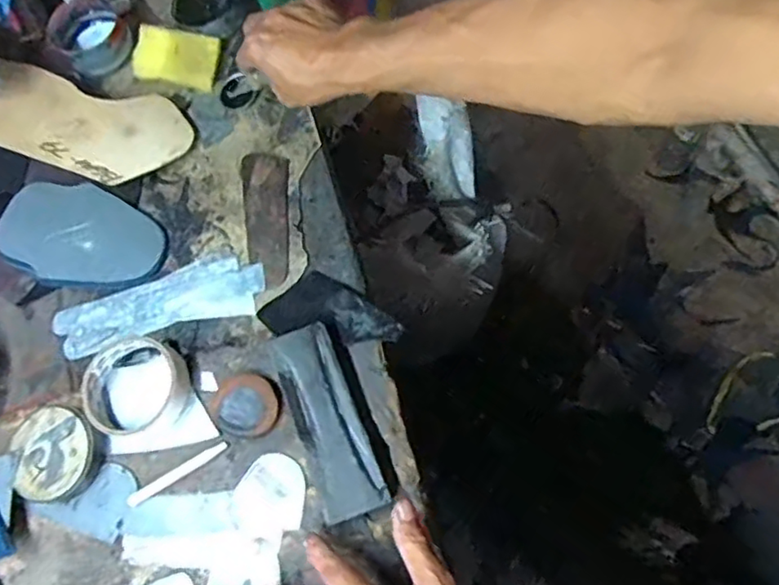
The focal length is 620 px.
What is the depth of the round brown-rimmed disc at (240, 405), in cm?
50.4
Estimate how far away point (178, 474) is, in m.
0.494
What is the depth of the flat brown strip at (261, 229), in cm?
58.1
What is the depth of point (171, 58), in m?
0.636
